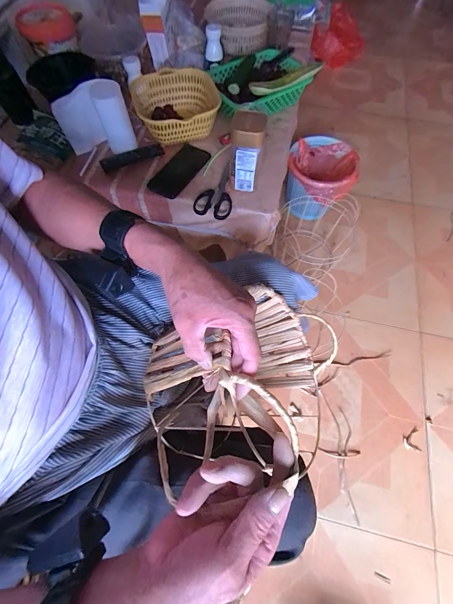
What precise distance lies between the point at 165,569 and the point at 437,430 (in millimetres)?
903

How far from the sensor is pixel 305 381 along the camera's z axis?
49.5 centimetres

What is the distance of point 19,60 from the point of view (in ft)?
2.581

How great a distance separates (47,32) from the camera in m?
0.682

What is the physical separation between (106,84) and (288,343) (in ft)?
2.085

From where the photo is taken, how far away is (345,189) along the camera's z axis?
2.934ft

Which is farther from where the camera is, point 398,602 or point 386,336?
point 386,336

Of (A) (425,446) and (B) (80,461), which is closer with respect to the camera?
(B) (80,461)

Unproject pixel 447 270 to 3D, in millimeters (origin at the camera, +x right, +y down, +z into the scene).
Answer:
(819, -116, 1009)

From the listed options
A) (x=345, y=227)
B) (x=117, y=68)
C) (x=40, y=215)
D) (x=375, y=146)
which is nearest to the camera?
(x=40, y=215)

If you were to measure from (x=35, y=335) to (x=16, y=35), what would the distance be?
1.004 meters

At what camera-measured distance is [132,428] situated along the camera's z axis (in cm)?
38.3

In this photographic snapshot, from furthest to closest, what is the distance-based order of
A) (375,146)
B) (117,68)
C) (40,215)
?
1. (375,146)
2. (117,68)
3. (40,215)

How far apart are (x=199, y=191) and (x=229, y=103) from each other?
23.8 cm

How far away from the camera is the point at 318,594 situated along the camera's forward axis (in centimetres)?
65.6

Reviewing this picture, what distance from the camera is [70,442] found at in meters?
0.342

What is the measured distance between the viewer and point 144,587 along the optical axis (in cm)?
20.7

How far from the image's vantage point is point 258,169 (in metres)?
0.647

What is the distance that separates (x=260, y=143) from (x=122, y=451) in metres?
0.559

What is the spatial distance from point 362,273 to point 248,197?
623 mm

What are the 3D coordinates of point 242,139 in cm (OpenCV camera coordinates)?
(2.8, -29.6, 49.6)

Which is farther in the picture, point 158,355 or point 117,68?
point 117,68

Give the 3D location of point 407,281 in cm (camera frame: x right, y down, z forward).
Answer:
(66.8, -7.6, 100.2)
